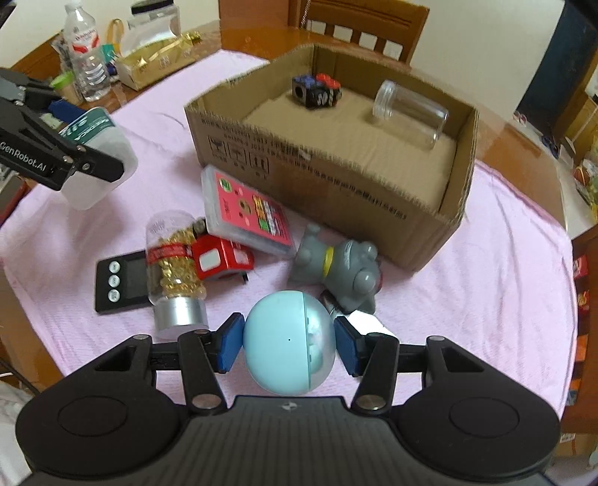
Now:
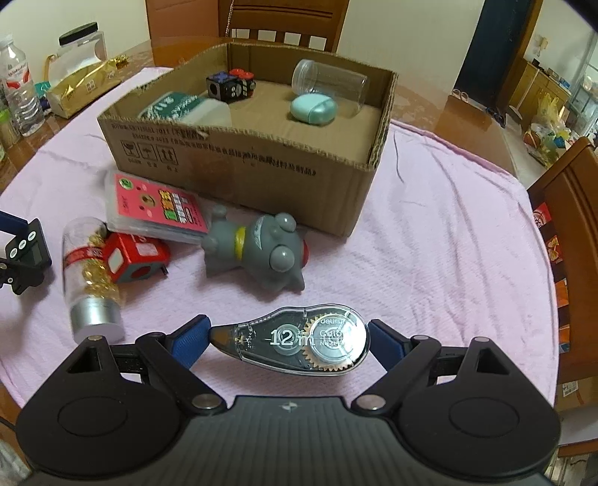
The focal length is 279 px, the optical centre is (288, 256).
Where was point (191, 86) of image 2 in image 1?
[276, 84]
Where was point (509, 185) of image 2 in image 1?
[557, 238]
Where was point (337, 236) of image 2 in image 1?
[407, 270]
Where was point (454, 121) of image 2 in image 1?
[518, 161]
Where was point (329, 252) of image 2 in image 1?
[397, 283]
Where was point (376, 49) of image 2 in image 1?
[444, 59]
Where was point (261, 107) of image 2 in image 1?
[345, 120]
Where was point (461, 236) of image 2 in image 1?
[508, 284]
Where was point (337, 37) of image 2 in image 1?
[413, 48]
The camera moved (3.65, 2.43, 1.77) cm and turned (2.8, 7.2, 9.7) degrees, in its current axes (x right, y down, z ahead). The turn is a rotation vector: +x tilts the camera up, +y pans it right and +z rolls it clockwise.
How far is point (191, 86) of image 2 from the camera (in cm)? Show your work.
In image 1: (276, 84)
Lens distortion: too large to triangulate
Depth by eye ~ 30.0 cm
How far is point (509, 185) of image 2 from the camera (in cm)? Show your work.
In image 1: (557, 238)
Lens distortion: too large to triangulate
Depth by eye ~ 29.2 cm
